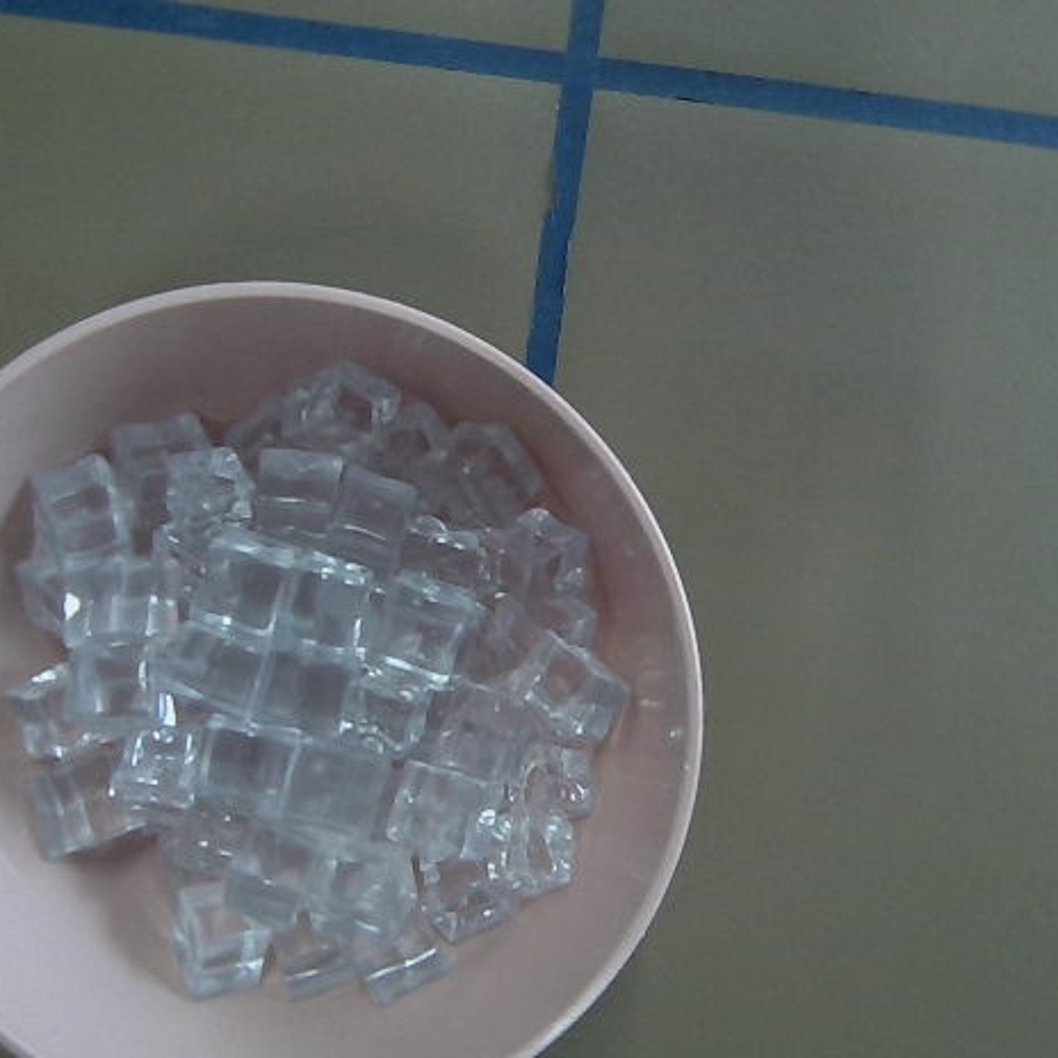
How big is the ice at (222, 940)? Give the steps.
Real size ≈ 2.9 cm
Opposite edges: (222, 885), (222, 993)
Size in pixels = 993 − 885 = 108 px
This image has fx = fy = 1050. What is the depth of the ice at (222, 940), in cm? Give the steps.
Distance = focal length × real size ÷ size in pixels = 1050 × 2.9 ÷ 108 = 28.2 cm
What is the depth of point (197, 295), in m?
0.24
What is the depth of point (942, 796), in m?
0.34
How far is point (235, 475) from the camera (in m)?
0.29
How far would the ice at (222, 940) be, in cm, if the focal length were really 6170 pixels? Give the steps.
Distance = focal length × real size ÷ size in pixels = 6170 × 2.9 ÷ 108 = 165.7 cm
